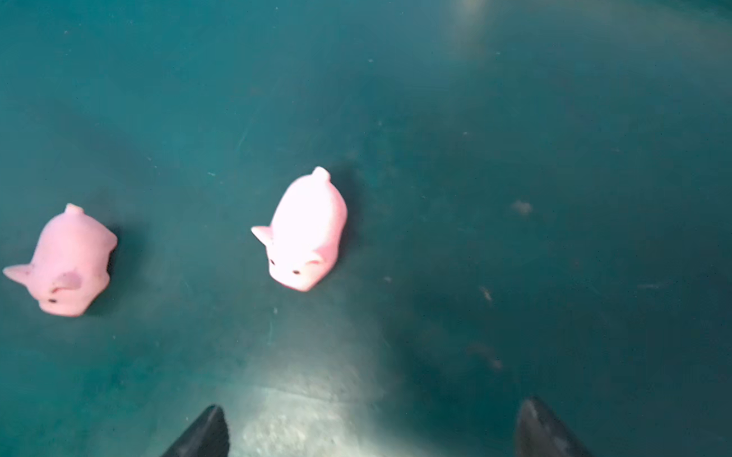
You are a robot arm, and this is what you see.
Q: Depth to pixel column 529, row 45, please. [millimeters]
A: 185
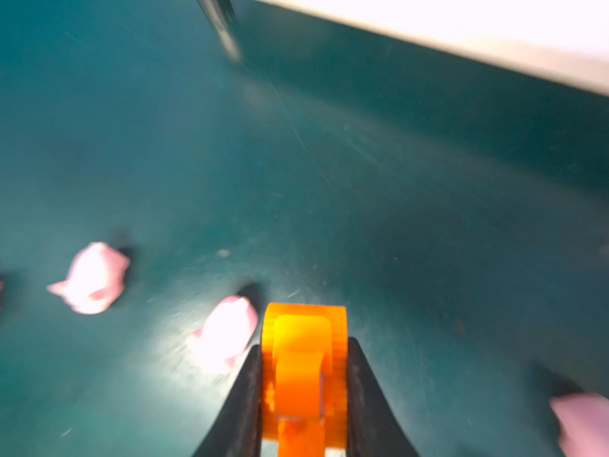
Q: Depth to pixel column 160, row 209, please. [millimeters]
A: 206
